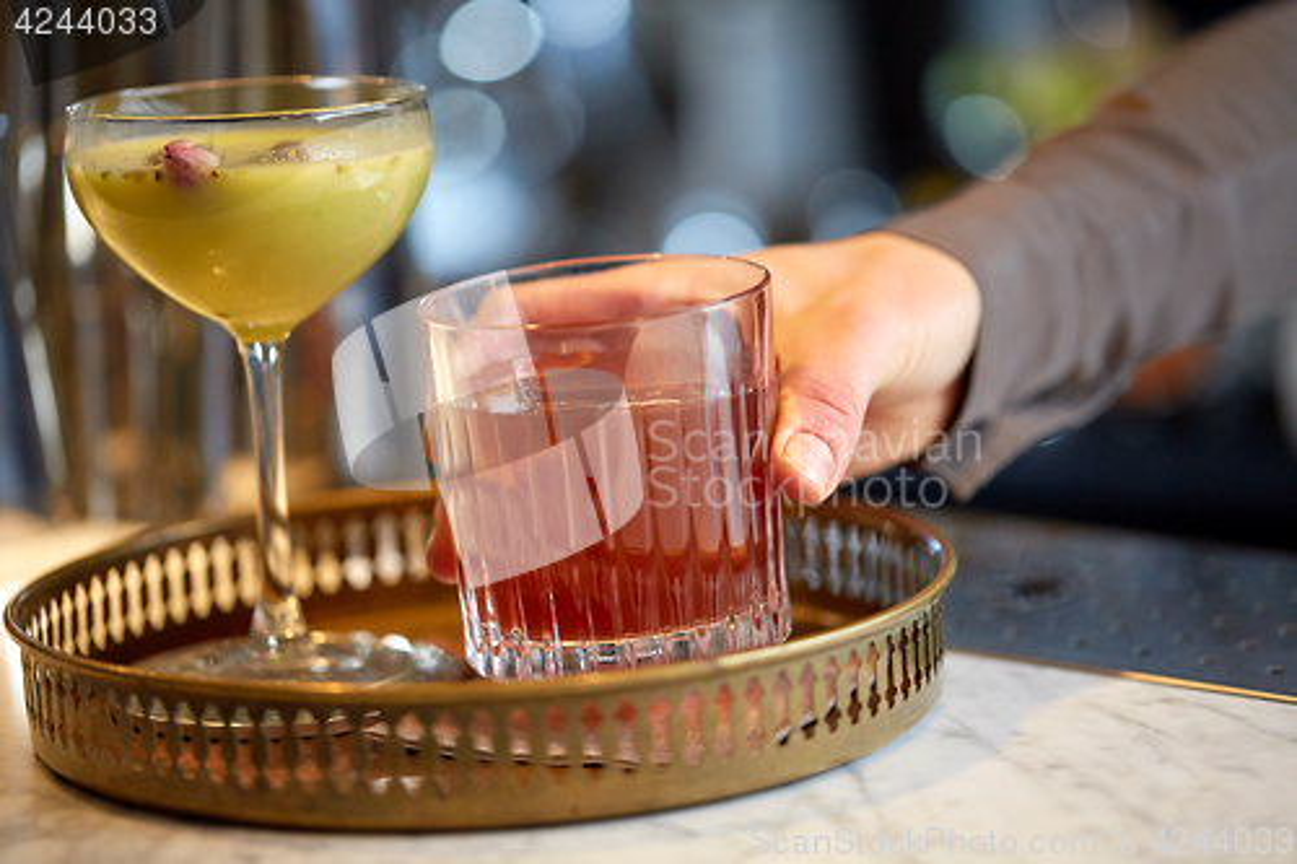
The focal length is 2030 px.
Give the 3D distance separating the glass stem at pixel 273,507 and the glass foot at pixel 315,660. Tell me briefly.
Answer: Close to 1.6 inches.
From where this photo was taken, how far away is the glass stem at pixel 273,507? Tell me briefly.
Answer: Roughly 20.2 inches.
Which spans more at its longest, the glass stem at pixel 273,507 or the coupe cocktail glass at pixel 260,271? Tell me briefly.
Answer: The coupe cocktail glass is bigger in reality.
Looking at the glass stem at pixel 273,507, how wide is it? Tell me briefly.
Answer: Something like 0.3 inches.
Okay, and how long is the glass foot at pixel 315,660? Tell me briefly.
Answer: It comes to about 3.2 inches.
